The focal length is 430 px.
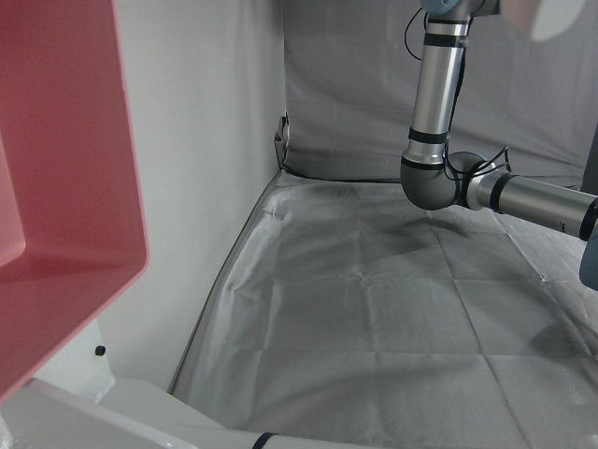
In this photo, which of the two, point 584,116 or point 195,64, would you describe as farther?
point 584,116

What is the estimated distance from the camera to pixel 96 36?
0.930 feet

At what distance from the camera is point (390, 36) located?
123.4cm

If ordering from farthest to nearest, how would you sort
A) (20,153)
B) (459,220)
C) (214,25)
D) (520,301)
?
(459,220) → (520,301) → (214,25) → (20,153)

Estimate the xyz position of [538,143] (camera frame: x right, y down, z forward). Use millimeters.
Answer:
(718, -243, 1299)

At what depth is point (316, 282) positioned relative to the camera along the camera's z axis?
2.836ft

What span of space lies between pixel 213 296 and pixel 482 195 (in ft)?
1.989

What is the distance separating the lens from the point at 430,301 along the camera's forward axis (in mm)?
820

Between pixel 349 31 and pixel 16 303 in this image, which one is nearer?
pixel 16 303

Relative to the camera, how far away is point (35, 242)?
35.0 cm

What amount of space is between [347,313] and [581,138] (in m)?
0.990

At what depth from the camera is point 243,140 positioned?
0.929 metres

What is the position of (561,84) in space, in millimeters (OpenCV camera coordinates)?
(742, -397, 1224)

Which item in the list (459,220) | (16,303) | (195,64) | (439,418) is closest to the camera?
(16,303)

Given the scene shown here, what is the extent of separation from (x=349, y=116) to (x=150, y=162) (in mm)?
924

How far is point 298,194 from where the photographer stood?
1.175 metres

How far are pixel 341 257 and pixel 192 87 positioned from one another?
47.7 centimetres

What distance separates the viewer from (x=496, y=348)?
0.715m

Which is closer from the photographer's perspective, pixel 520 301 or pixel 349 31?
pixel 520 301

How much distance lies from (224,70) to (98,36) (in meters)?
0.532

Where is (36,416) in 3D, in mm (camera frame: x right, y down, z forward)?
(-184, 135, 300)

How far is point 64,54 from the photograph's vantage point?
0.293m

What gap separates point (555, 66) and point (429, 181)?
63.7cm
